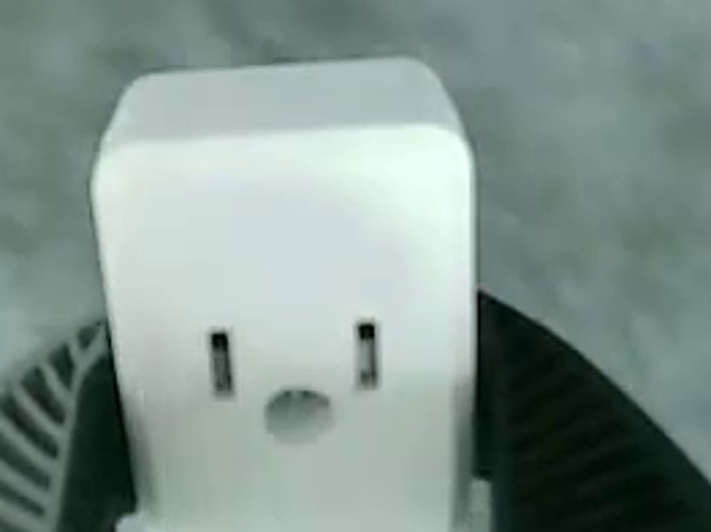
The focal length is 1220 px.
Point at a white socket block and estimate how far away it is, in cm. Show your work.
Location: (283, 210)
Opposite edges: (120, 379), (472, 358)
Size in pixels = sqrt((472 - 120)**2 + (379 - 358)**2) = 353 px
Real size ~ 3.1 cm
Distance from the camera = focal length * real size / size in pixels = 1220 * 3.1 / 353 = 10.7 cm
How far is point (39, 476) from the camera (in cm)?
9.8
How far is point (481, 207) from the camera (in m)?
0.132
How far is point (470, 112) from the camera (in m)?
0.128
